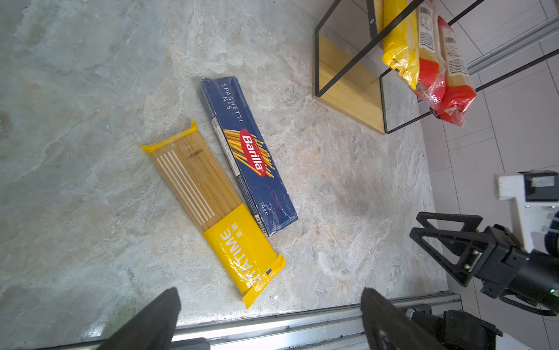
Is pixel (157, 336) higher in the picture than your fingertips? No
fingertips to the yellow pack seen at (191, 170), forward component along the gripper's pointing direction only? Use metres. 0.204 m
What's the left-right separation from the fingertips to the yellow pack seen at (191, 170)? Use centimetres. Left 12.0 cm
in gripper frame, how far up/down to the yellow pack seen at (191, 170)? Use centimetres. Down 2.8 cm
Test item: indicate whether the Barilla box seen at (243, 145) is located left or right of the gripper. Left
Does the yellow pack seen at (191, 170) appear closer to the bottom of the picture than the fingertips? No
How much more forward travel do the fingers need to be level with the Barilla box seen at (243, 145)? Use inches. 10.3 in
